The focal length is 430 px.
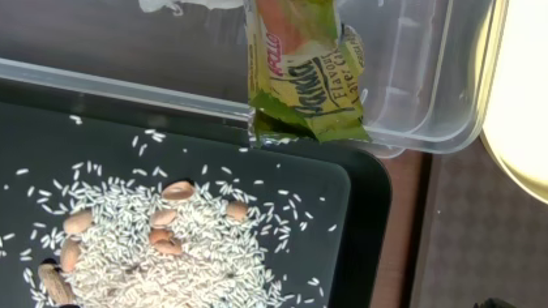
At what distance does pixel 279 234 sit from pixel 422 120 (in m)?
0.121

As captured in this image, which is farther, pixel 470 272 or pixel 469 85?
pixel 470 272

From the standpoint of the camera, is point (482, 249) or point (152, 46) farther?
point (482, 249)

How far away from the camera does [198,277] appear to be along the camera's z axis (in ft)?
0.855

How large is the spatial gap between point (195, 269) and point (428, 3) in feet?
0.750

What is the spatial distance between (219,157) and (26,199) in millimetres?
114

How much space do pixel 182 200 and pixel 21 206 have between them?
91 millimetres

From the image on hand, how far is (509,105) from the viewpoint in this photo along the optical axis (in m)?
0.295

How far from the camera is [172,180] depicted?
10.17 inches

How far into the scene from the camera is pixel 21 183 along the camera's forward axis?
0.244 metres

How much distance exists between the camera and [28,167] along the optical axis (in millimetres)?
244

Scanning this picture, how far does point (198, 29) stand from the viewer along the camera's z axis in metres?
0.260

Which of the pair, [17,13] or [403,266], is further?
[403,266]

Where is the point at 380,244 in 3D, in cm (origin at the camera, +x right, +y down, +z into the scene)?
(6.3, 5.4, 24.7)

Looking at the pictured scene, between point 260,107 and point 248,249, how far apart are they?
142mm

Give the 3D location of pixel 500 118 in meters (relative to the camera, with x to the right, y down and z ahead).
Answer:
(0.157, -0.025, 0.293)

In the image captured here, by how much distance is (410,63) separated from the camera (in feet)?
0.927

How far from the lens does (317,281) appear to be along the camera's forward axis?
277mm

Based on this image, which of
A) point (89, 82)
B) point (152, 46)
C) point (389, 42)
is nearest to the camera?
point (89, 82)

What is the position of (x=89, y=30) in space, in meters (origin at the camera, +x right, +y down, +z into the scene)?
(-0.107, -0.071, 0.249)

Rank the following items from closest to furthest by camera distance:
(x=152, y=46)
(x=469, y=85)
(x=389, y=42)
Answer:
(x=469, y=85) → (x=152, y=46) → (x=389, y=42)

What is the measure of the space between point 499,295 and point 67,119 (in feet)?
1.032

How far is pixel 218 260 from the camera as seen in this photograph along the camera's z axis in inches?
10.35
